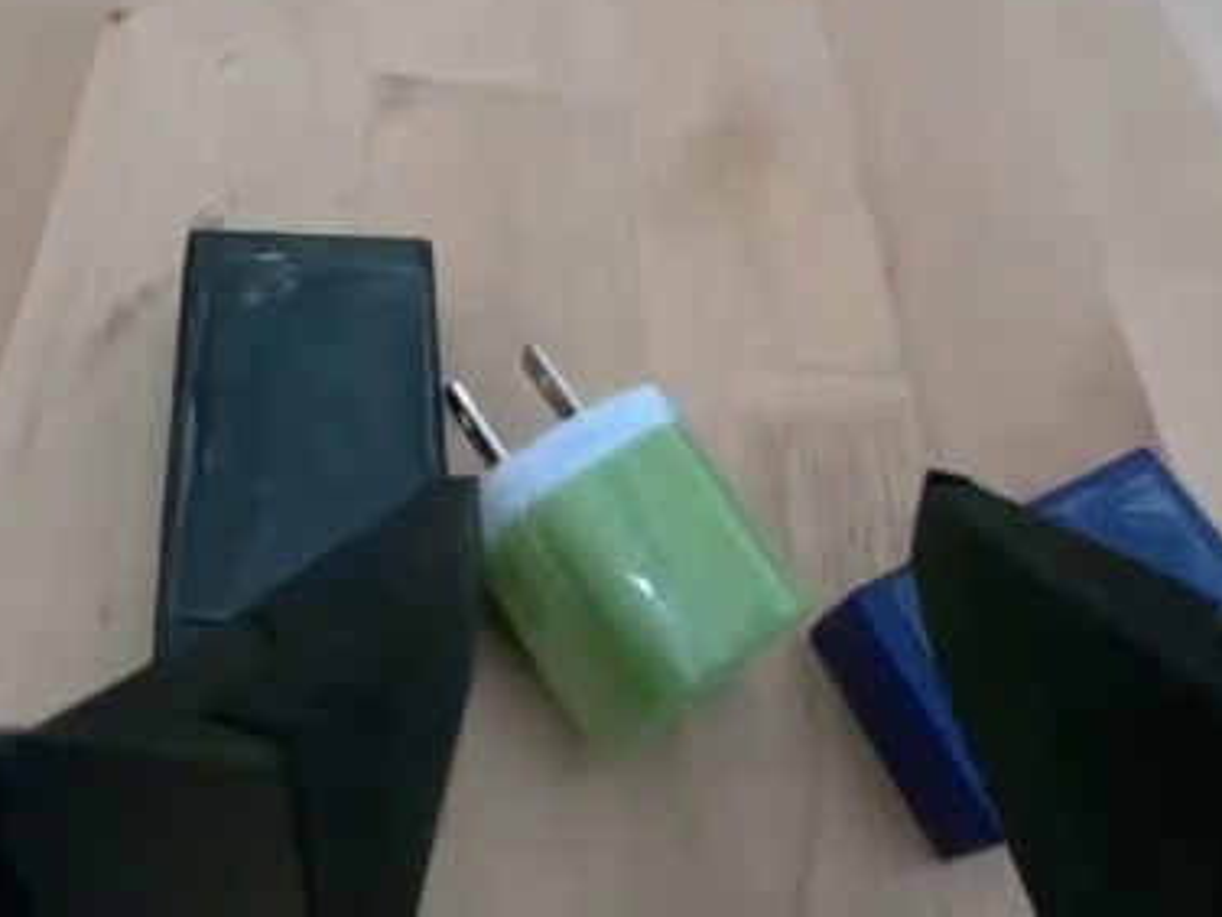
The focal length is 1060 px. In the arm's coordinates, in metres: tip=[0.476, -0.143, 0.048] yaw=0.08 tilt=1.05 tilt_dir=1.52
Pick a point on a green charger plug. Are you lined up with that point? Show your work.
Green charger plug: pixel (638, 557)
Where the gripper would land if it went straight down: (643, 599)
Gap right in the picture ≈ -0.001 m
Gap up in the picture ≈ 0.005 m
Picture right, in the arm's axes = (cos(yaw), sin(yaw)) = (cos(0.08), sin(0.08)) = (0.997, 0.080)
Picture up, in the arm's axes = (-sin(yaw), cos(yaw)) = (-0.080, 0.997)
Move = gap right * picture right + gap up * picture up = -0.001 * (0.997, 0.080) + 0.005 * (-0.080, 0.997) = (-0.001, 0.005) m
Goal = tip + move = (0.476, -0.143) + (-0.001, 0.005) = (0.475, -0.138) m
Distance to move = sqrt((-0.001)^2 + 0.005^2) = 0.005 m
Lined up (within 0.02 m)? 0.005 < 0.02, so yes
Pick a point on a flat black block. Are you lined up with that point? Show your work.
Flat black block: pixel (303, 424)
Where the gripper would land if it went straight down: (643, 599)
Gap right in the picture ≈ -0.043 m
Gap up in the picture ≈ 0.021 m
Picture right, in the arm's axes = (cos(yaw), sin(yaw)) = (cos(0.08), sin(0.08)) = (0.997, 0.080)
Picture up, in the arm's axes = (-sin(yaw), cos(yaw)) = (-0.080, 0.997)
Move = gap right * picture right + gap up * picture up = -0.043 * (0.997, 0.080) + 0.021 * (-0.080, 0.997) = (-0.045, 0.017) m
Goal = tip + move = (0.476, -0.143) + (-0.045, 0.017) = (0.431, -0.126) m
Distance to move = sqrt((-0.045)^2 + 0.017^2) = 0.048 m
Lined up (within 0.02 m)? 0.048 >= 0.02, so no
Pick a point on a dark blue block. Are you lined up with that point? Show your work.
Dark blue block: pixel (1148, 518)
Where the gripper would land if it went straight down: (643, 599)
Gap right in the picture ≈ 0.076 m
Gap up in the picture ≈ 0.021 m
Picture right, in the arm's axes = (cos(yaw), sin(yaw)) = (cos(0.08), sin(0.08)) = (0.997, 0.080)
Picture up, in the arm's axes = (-sin(yaw), cos(yaw)) = (-0.080, 0.997)
Move = gap right * picture right + gap up * picture up = 0.076 * (0.997, 0.080) + 0.021 * (-0.080, 0.997) = (0.074, 0.027) m
Goal = tip + move = (0.476, -0.143) + (0.074, 0.027) = (0.550, -0.116) m
Distance to move = sqrt(0.074^2 + 0.027^2) = 0.079 m
Lined up (within 0.02 m)? 0.079 >= 0.02, so no
